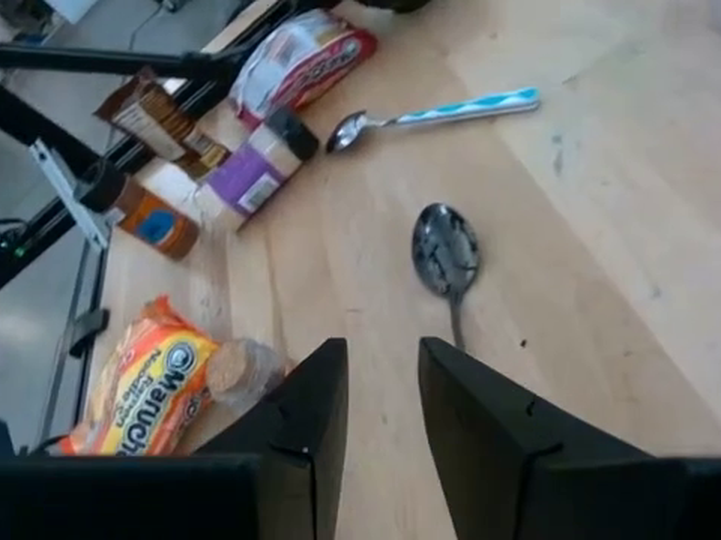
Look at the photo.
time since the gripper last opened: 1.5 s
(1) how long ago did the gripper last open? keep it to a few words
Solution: 1.5 s ago
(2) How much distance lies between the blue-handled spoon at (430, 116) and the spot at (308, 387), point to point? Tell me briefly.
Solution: Roughly 30.3 cm.
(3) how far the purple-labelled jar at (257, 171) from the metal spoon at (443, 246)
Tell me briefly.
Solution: Around 18.9 cm.
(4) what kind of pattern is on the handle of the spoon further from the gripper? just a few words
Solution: blue and white pattern
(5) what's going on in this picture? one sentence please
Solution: a black two-fingered gripper is over a light wooden table with two spoons, some jars and a few food packets on it.
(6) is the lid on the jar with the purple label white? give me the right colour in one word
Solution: black
